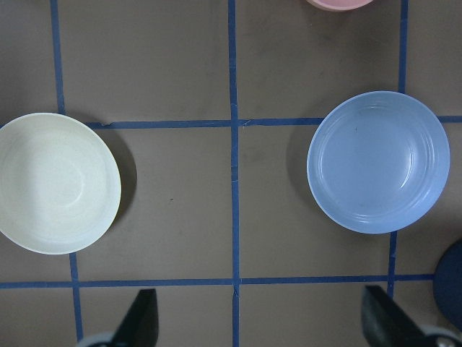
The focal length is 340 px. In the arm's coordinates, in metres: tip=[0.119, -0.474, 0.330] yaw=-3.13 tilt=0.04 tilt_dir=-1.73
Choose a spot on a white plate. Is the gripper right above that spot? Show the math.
White plate: at (60, 178)
Going straight down, the gripper lands at: (240, 195)
Gap right in the picture ≈ -0.262 m
Gap up in the picture ≈ 0.033 m
Picture right, in the arm's axes = (cos(yaw), sin(yaw)) = (cos(-3.13), sin(-3.13)) = (-1.000, -0.012)
Picture up, in the arm's axes = (-sin(yaw), cos(yaw)) = (0.012, -1.000)
Move = gap right × picture right + gap up × picture up = -0.262 × (-1.000, -0.012) + 0.033 × (0.012, -1.000) = (0.262, -0.030) m
Target = tip + move = (0.119, -0.474) + (0.262, -0.030) = (0.381, -0.504) m
Length of the move = √(0.262² + (-0.030)²) = 0.264 m
Lined up (within 0.02 m)? 0.264 ≥ 0.02, so no
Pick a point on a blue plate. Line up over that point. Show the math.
Blue plate: at (377, 162)
Going straight down, the gripper lands at: (240, 195)
Gap right in the picture ≈ 0.202 m
Gap up in the picture ≈ 0.045 m
Picture right, in the arm's axes = (cos(yaw), sin(yaw)) = (cos(-3.13), sin(-3.13)) = (-1.000, -0.012)
Picture up, in the arm's axes = (-sin(yaw), cos(yaw)) = (0.012, -1.000)
Move = gap right × picture right + gap up × picture up = 0.202 × (-1.000, -0.012) + 0.045 × (0.012, -1.000) = (-0.201, -0.047) m
Target = tip + move = (0.119, -0.474) + (-0.201, -0.047) = (-0.082, -0.521) m
Length of the move = √((-0.201)² + (-0.047)²) = 0.206 m
Already lined up (within 0.02 m)? 0.206 ≥ 0.02, so no
